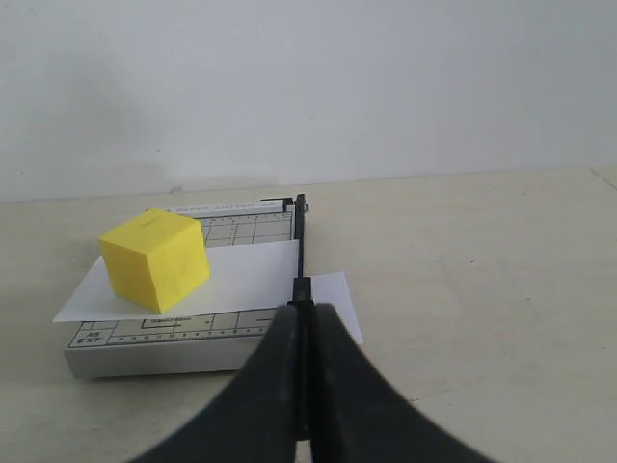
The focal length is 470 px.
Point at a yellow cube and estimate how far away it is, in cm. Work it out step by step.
Pixel: (155, 258)
Edge pixels: (112, 284), (203, 235)
Apparent span = sqrt((203 - 112)^2 + (284 - 235)^2) = 103 px
Actual span: about 9.0 cm
Depth = focal length * actual span / apparent span = 470 * 9.0 / 103 = 41.1 cm
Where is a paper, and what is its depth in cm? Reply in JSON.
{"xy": [254, 275], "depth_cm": 44.2}
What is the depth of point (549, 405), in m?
0.339
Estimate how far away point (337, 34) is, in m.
0.607
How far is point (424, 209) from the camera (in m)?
0.610
